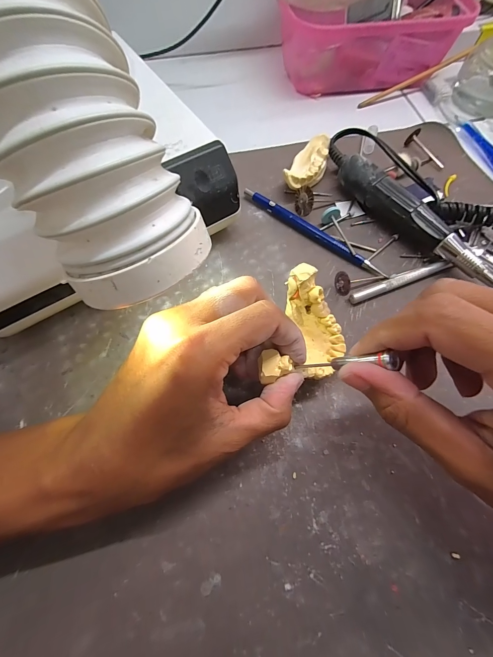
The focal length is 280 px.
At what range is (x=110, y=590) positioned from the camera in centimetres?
15.2

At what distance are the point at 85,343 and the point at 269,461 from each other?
152 mm

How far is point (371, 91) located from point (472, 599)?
454mm

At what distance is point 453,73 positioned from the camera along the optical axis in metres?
0.320

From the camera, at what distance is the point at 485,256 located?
0.784ft

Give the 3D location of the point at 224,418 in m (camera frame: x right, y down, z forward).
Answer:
(-0.011, 0.044, 0.139)

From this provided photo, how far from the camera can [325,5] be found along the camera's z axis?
294mm

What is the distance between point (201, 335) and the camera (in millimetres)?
118

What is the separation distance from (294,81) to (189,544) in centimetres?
44.7

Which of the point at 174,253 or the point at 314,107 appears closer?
the point at 174,253

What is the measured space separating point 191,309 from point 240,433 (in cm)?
6.7

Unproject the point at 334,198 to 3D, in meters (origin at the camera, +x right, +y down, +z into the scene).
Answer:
(0.082, -0.121, 0.265)

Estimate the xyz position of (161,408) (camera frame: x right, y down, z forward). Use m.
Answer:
(-0.035, 0.033, 0.118)

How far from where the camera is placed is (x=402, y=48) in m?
0.294

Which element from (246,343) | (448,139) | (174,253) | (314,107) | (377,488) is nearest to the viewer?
(174,253)

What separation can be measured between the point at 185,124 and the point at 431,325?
0.669 feet

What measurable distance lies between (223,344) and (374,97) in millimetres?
363

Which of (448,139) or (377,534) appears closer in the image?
(377,534)

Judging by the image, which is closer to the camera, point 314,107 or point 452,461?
point 452,461

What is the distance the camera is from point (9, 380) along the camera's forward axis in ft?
0.638

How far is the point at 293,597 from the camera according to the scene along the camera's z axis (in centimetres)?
15.3

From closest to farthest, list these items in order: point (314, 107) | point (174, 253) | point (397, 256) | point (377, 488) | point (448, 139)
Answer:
point (174, 253) → point (377, 488) → point (397, 256) → point (448, 139) → point (314, 107)

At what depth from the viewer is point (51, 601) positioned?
151mm
